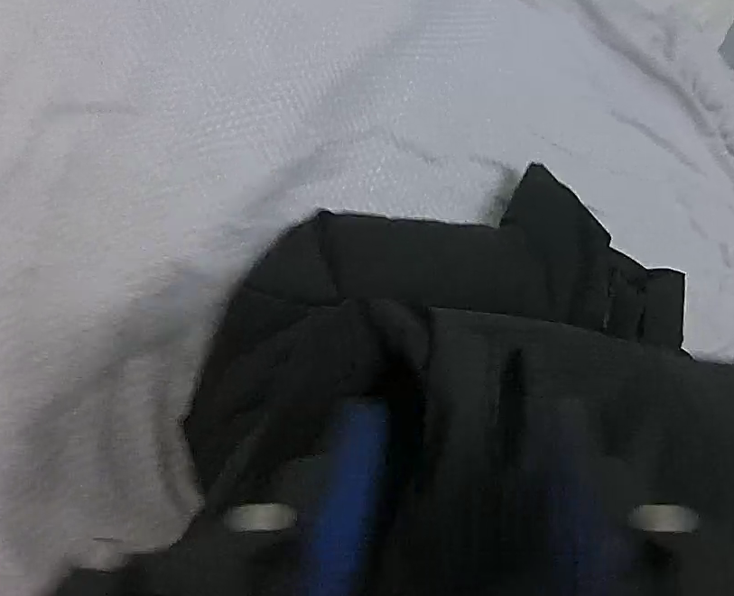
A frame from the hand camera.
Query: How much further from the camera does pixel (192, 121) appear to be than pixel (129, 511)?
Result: 5.4 cm
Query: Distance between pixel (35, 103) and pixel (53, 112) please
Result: 1.4 cm
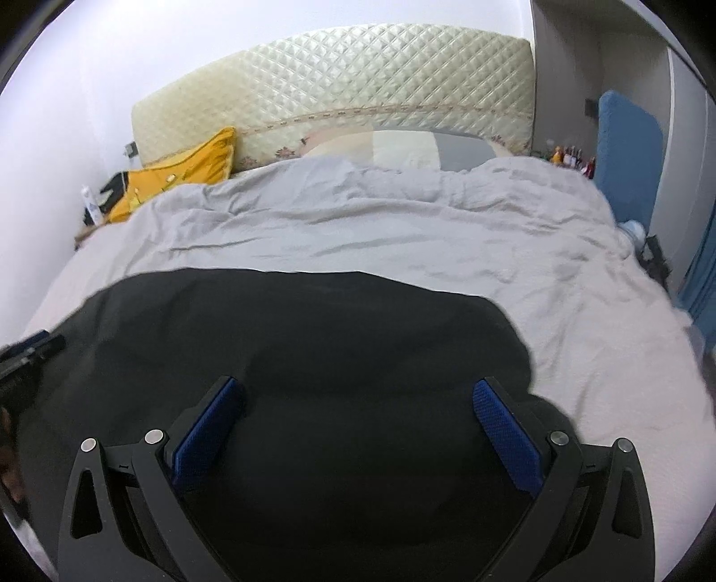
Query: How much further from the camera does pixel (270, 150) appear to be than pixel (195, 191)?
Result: 40.3 cm
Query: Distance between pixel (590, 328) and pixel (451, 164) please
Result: 51.8 cm
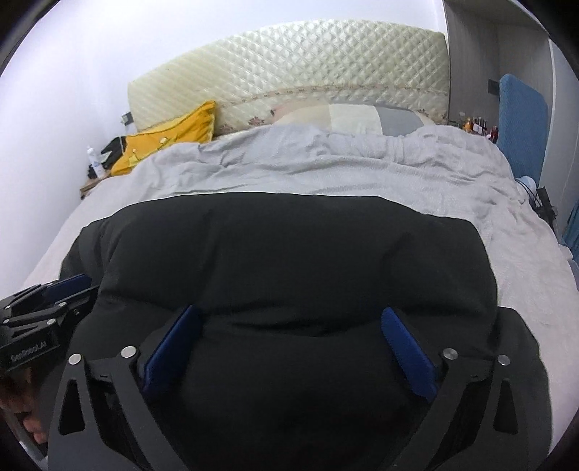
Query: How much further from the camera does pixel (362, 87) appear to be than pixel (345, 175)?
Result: 32.0 cm
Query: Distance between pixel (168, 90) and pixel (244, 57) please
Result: 45.8 cm
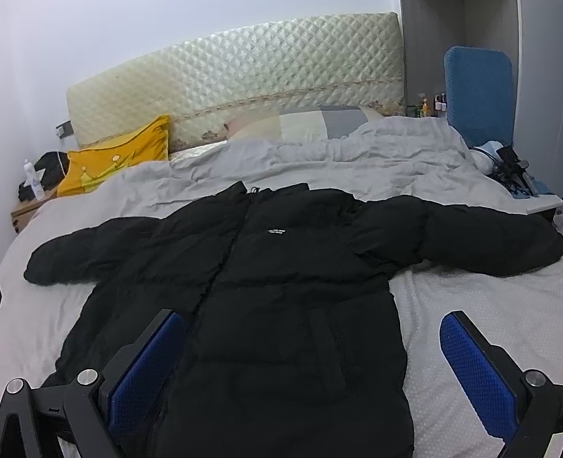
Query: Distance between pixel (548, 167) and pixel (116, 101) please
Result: 229.8 cm
